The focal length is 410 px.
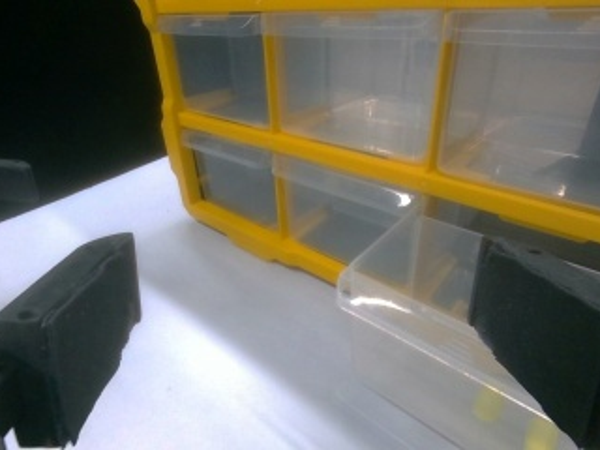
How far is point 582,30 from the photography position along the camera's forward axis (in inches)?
6.47

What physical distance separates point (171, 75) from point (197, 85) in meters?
0.03

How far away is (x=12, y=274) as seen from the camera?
36.4cm

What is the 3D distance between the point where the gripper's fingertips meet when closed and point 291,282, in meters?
0.24

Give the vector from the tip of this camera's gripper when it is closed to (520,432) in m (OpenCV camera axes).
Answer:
(0.092, 0.080, 0.064)

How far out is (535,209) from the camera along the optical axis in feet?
0.68

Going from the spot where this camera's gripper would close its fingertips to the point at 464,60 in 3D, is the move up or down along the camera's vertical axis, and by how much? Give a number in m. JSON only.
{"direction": "up", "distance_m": 0.087}

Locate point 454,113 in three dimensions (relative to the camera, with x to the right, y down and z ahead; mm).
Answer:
(80, -58, 219)

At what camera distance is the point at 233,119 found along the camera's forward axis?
0.34 meters

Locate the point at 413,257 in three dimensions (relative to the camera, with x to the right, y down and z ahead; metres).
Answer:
(0.066, 0.019, 0.246)

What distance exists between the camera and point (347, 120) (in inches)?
10.54

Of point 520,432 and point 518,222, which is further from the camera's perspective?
point 518,222

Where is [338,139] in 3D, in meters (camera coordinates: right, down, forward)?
(0.025, -0.057, 0.277)

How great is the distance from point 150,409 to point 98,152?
389 mm

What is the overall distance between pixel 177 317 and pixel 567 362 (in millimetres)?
283

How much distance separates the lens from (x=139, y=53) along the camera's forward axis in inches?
20.52

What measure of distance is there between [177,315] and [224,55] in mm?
209

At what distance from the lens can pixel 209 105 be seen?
348mm

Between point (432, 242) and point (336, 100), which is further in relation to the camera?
point (336, 100)

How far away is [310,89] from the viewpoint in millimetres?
278

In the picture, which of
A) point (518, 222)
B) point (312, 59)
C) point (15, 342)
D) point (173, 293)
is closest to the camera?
point (15, 342)

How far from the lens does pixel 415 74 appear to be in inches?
8.93

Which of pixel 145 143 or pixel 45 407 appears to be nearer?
pixel 45 407

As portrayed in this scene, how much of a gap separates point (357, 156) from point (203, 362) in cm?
17.3

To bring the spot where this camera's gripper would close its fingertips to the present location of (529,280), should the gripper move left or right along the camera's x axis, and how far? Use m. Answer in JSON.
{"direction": "right", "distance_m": 0.044}

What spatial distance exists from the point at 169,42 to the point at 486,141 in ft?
0.88

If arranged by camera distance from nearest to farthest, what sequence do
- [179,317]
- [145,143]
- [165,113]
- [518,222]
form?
[518,222], [179,317], [165,113], [145,143]
